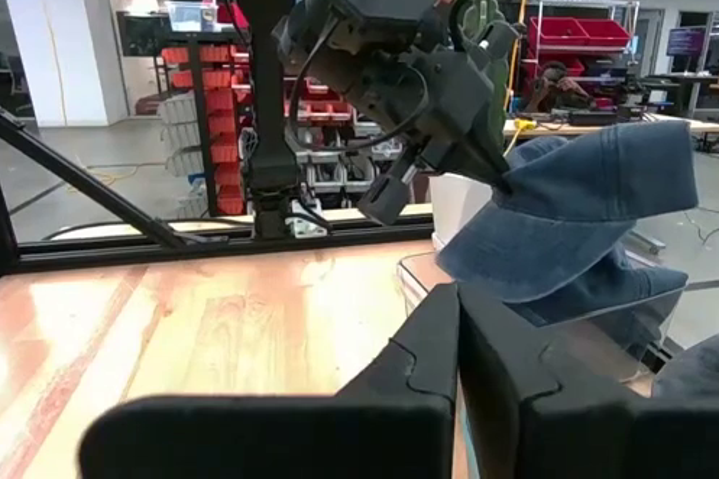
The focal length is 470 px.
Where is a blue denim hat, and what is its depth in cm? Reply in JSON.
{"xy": [605, 180], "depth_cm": 35.3}
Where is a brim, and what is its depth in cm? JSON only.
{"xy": [518, 253], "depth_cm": 38.1}
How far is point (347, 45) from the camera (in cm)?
29.7
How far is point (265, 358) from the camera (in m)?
0.473
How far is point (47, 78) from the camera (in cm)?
460.9
